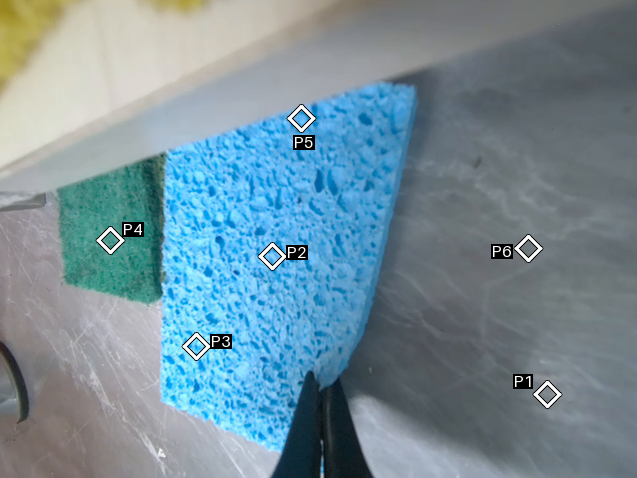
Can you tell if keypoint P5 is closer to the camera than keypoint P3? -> Yes.
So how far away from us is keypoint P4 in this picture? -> Approx. 120 mm.
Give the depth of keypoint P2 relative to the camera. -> Approx. 82 mm.
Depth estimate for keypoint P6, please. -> Approx. 71 mm.
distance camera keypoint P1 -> Approx. 75 mm.
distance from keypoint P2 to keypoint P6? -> Approx. 72 mm.
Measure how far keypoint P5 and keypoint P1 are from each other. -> Approx. 99 mm.
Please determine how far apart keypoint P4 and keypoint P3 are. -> Approx. 63 mm.
